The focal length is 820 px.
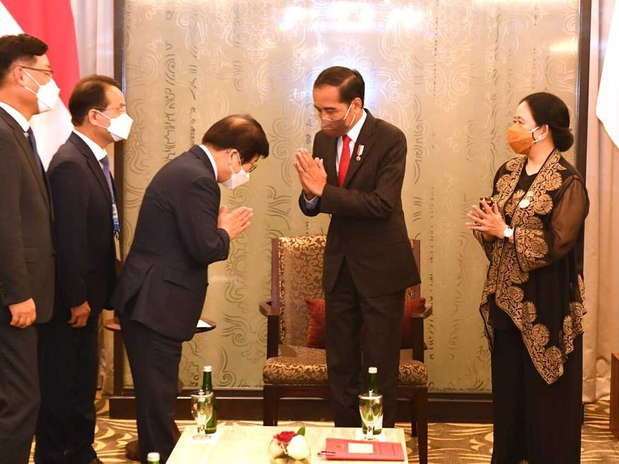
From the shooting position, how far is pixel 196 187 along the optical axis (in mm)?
3094

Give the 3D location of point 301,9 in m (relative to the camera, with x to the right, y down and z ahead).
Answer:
(-0.05, -1.30, 4.81)

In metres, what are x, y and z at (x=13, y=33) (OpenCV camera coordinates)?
(-1.70, -1.15, 4.74)

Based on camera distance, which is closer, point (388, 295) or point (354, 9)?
point (388, 295)

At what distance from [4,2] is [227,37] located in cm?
129

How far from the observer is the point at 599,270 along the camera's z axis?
5000mm

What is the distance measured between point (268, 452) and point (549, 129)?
1871 mm

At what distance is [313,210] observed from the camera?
376 cm

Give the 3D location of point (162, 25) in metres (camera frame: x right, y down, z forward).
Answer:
(-0.86, -1.21, 4.81)

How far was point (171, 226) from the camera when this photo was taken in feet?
10.3

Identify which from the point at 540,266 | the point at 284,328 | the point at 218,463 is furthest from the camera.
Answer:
the point at 284,328

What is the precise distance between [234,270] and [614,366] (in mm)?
2233

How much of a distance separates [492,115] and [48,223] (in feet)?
8.81

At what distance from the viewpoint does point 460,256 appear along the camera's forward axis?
4.91 m

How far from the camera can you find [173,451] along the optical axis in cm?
293

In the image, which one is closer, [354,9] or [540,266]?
[540,266]

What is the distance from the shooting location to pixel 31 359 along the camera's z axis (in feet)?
10.5

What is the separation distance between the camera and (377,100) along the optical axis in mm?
4851

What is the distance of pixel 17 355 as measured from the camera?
3139 millimetres

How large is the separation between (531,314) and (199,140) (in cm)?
229

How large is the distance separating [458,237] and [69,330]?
235 cm

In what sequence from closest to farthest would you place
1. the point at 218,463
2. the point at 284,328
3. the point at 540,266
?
the point at 218,463 < the point at 540,266 < the point at 284,328
